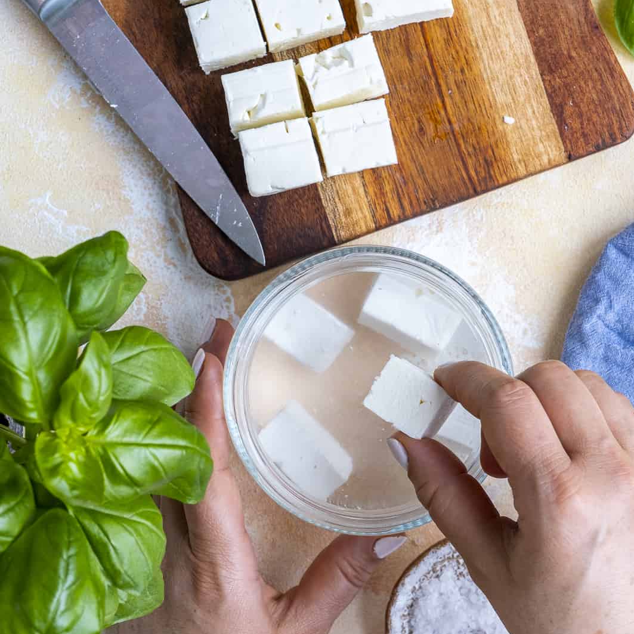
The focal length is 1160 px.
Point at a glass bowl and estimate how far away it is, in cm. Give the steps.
Pixel: (324, 392)
Opposite edges: (296, 514), (390, 248)
Size in pixels = sqrt((390 - 296)^2 + (514 - 248)^2) = 282 px
True size ≈ 11.6 cm
Depth = focal length * true size / size in pixels = 1160 * 11.6 / 282 = 47.7 cm
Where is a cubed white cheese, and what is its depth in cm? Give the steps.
Pixel: (408, 315)
Opposite edges: (367, 295), (452, 335)
Size in pixels = sqrt((452 - 367)^2 + (335 - 295)^2) = 94 px
True size ≈ 3.8 cm
Depth = focal length * true size / size in pixels = 1160 * 3.8 / 94 = 46.9 cm
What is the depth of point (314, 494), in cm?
47.8
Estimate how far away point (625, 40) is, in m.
0.50
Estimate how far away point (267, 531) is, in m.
0.52
